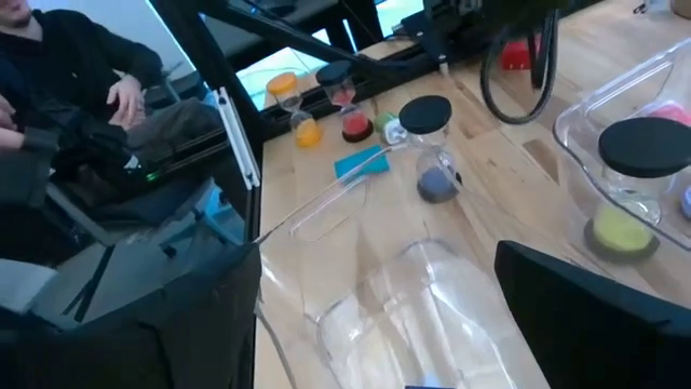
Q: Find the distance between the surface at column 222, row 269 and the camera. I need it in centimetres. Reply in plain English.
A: Roughly 8.4 cm from the viewpoint.
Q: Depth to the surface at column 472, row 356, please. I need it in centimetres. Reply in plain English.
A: About 25.1 cm.
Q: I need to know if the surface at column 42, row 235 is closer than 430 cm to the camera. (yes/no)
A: Yes.
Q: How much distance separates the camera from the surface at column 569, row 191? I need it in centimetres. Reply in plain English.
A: About 31.5 cm.
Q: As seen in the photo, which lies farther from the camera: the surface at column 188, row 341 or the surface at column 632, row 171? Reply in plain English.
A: The surface at column 632, row 171, it's more distant.
